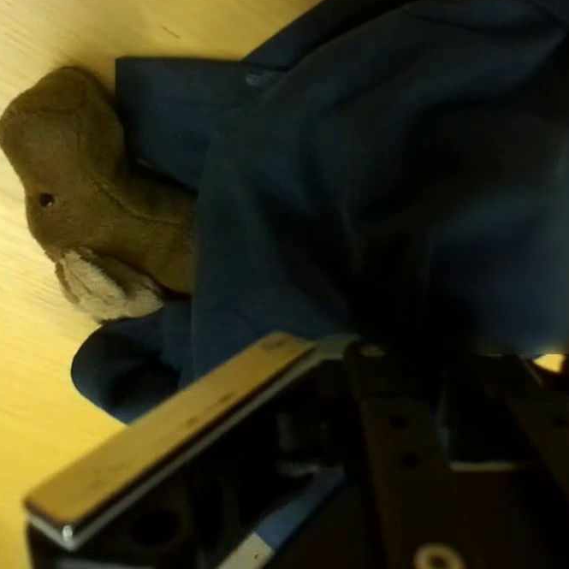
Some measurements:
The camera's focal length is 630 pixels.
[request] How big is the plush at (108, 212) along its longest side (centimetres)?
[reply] The object referred to as the plush at (108, 212) is roughly 10.2 cm long.
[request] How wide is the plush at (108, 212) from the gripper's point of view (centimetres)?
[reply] The physical width of the plush at (108, 212) comes out to 5.2 cm.
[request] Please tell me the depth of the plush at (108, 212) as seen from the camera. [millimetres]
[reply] The range from the camera to the plush at (108, 212) is 250 mm.
